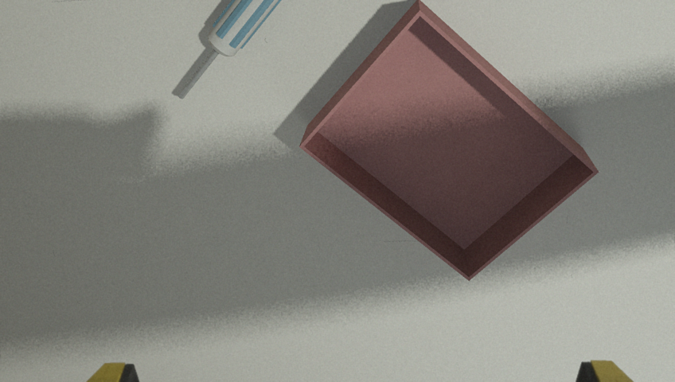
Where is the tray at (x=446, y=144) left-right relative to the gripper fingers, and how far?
6.7 centimetres right
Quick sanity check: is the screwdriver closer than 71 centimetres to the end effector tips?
yes
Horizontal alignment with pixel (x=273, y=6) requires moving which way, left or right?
left
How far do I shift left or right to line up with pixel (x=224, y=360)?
10.7 centimetres left
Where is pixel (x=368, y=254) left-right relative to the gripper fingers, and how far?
1.6 centimetres right
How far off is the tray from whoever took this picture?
roughly 43.2 centimetres
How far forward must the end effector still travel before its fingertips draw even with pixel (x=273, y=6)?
roughly 29.5 centimetres
